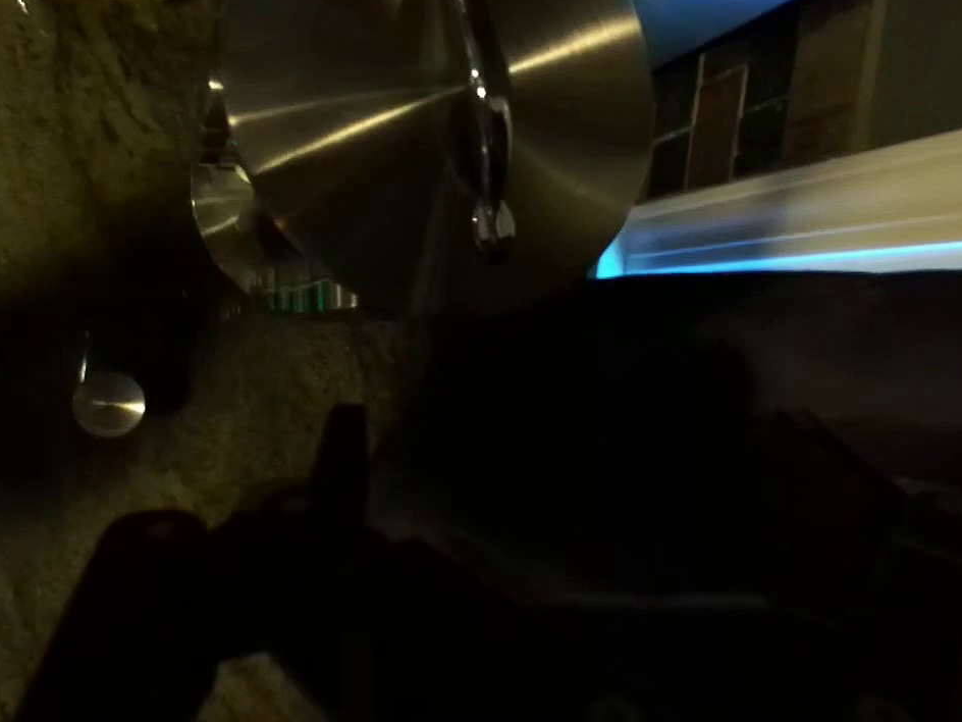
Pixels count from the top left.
> Of the pot lid and the single container, which one is farther from the camera?
single container
> Do you know how wide the single container is? (in inches)
1.8
> What's the spatial distance between the pot lid at (377,160) and the single container at (109,403)? (in inches)
11.6
